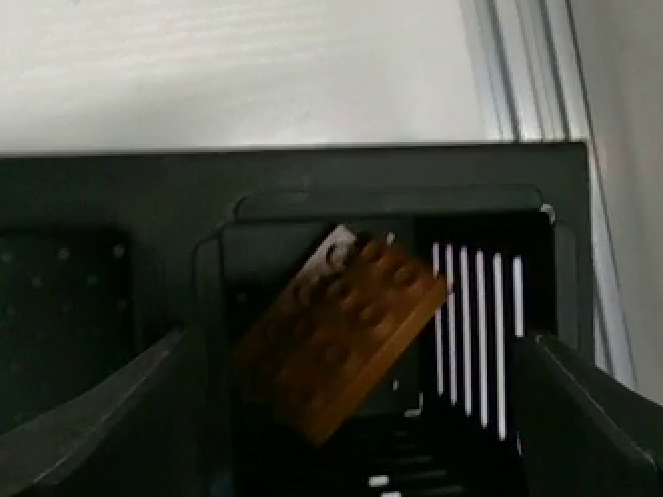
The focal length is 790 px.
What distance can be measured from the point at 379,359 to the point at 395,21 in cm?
13.7

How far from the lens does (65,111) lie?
0.921 ft

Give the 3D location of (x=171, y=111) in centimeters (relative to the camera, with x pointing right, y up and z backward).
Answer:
(-5.8, 5.0, -28.8)

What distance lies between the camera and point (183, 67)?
0.288 meters

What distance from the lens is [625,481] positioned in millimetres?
86

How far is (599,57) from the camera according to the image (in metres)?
0.323

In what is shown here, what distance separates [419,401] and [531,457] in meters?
0.152

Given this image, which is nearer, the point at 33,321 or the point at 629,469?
the point at 629,469

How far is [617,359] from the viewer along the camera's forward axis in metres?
0.337

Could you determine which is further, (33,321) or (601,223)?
(601,223)

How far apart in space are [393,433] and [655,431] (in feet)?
0.583

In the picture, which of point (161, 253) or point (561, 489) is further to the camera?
point (161, 253)

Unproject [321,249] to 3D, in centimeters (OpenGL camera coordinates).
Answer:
(-0.3, 0.0, -26.4)

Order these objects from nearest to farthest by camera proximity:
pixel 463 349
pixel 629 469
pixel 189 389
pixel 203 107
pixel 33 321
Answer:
pixel 629 469
pixel 189 389
pixel 463 349
pixel 33 321
pixel 203 107

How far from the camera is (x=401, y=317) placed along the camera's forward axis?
246 millimetres

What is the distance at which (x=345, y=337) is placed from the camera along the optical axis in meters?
0.248

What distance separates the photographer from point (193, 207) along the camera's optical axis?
0.532ft

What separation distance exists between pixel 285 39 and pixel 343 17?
24 mm

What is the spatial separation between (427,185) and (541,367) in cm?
5.8

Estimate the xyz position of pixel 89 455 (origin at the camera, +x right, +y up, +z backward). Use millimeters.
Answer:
(-27, -23, -89)

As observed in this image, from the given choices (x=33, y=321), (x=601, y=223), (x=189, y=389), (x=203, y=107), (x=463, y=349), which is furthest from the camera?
(x=601, y=223)

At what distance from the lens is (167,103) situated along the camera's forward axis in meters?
0.287

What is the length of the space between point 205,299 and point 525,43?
0.209 meters
